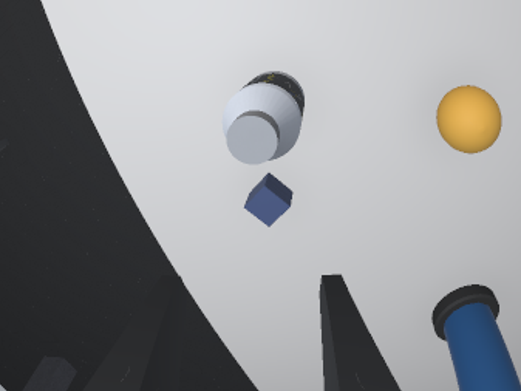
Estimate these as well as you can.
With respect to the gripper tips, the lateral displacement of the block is 0.003 metres right.
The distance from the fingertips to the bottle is 0.110 metres.
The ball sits 0.214 metres from the gripper's fingertips.
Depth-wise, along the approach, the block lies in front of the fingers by 0.172 metres.
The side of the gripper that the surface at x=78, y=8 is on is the left.
